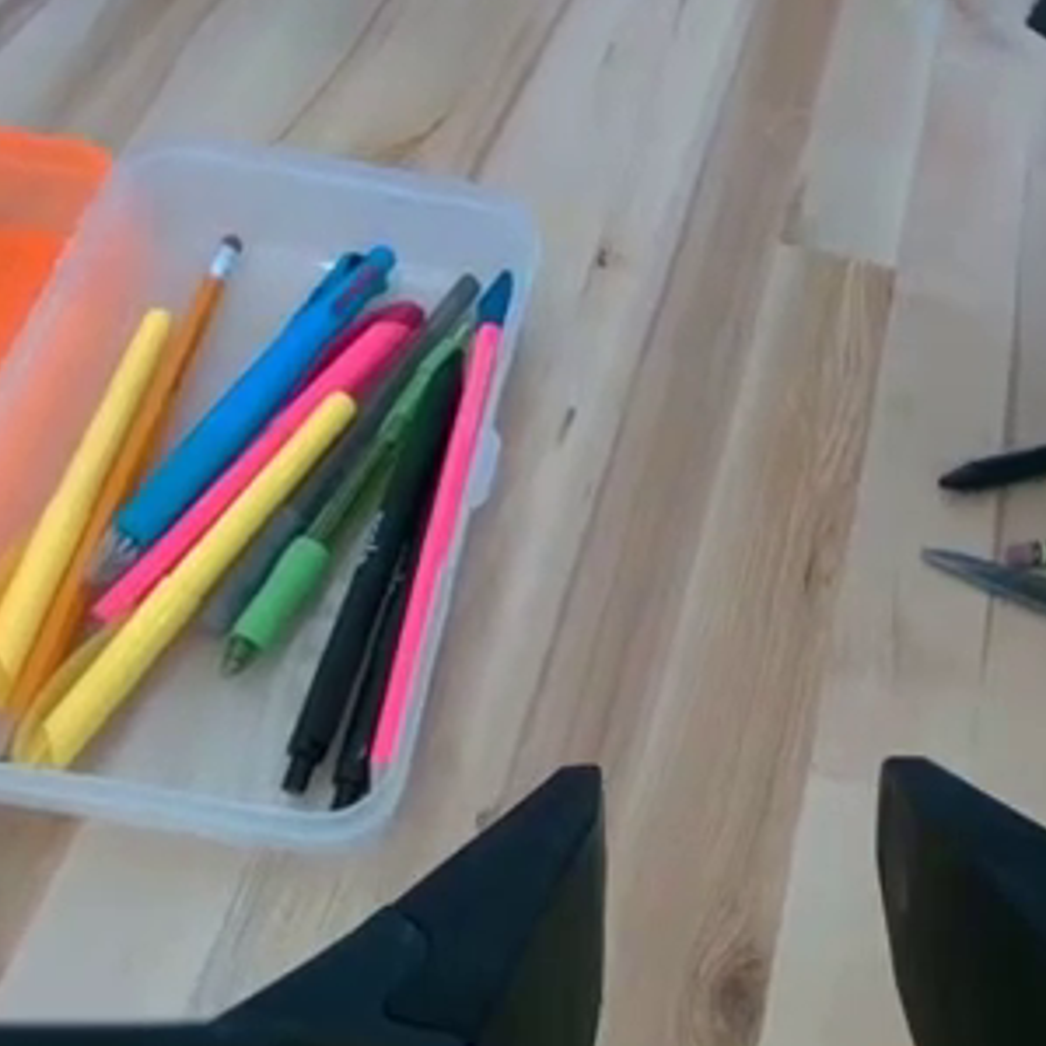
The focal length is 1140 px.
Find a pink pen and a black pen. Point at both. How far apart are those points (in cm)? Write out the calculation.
Pink pen: pixel (383, 330), depth ≈ 35.0 cm
Black pen: pixel (407, 502), depth ≈ 31.8 cm
Gap in the image plane ≈ 5.8 cm
Depth gap = 35.0 − 31.8 = 3.2 cm
Distance = √(gap in the image plane² + depth gap²) = √(5.8² + 3.2²) = 6.6 cm
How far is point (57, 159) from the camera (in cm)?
36.2
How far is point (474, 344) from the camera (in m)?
0.351
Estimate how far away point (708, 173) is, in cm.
42.9
